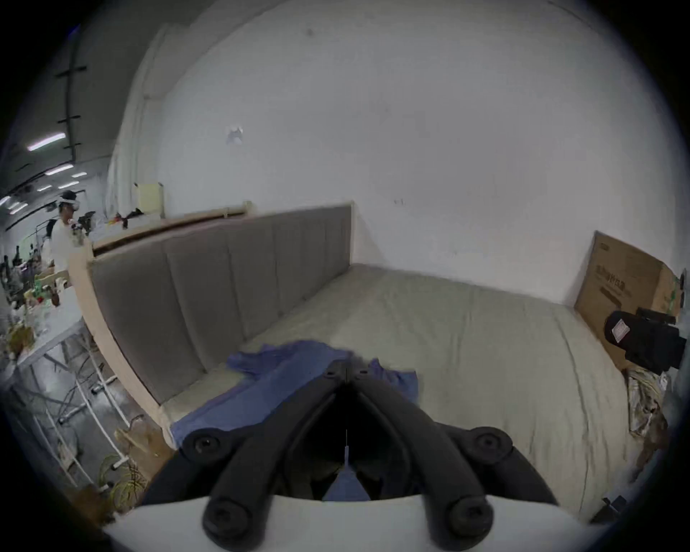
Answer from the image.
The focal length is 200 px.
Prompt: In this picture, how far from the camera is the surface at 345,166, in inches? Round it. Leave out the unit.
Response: 43

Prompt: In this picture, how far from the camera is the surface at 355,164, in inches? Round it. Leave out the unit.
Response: 42

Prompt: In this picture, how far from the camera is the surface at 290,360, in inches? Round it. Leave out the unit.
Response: 19

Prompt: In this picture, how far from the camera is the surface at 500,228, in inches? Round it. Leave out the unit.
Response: 34

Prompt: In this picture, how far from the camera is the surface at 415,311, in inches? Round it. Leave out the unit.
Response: 30

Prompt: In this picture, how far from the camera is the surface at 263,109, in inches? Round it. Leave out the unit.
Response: 45

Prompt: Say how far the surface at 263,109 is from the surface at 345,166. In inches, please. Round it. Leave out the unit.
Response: 35

